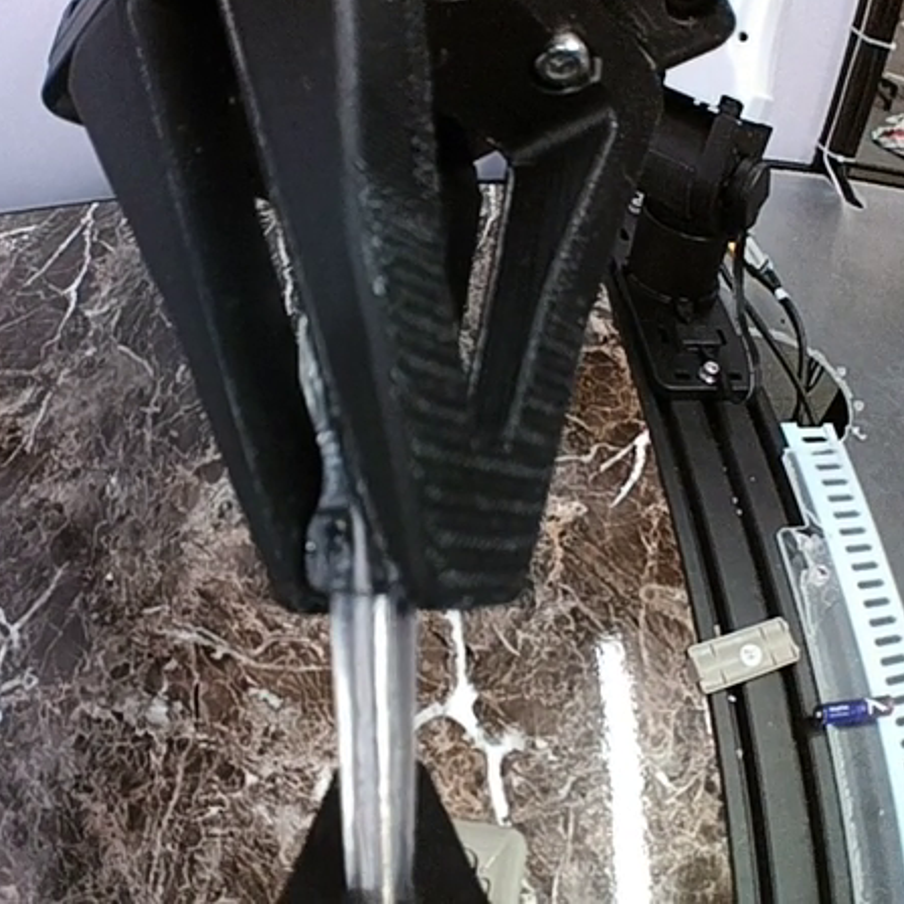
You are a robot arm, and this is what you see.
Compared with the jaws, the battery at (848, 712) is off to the right.
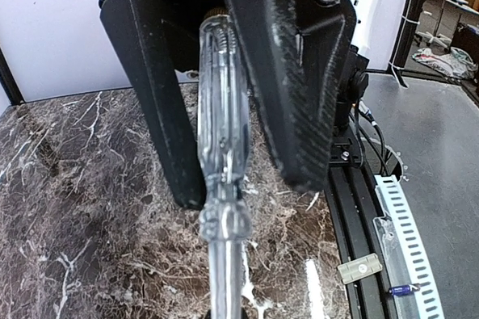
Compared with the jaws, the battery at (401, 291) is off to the right.
